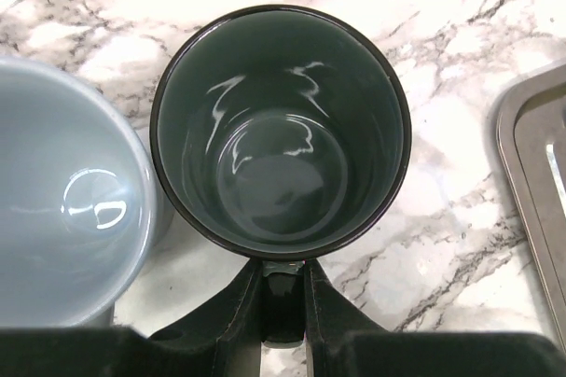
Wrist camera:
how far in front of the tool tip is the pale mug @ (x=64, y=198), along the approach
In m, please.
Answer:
0.043 meters forward.
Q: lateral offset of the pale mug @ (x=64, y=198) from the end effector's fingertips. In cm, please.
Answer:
For the pale mug @ (x=64, y=198): 11.1 centimeters to the left.
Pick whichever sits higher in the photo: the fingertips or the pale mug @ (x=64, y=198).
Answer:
The pale mug @ (x=64, y=198) is higher in the photo.
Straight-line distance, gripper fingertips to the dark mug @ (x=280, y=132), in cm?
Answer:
About 6.3 centimeters from the dark mug @ (x=280, y=132).
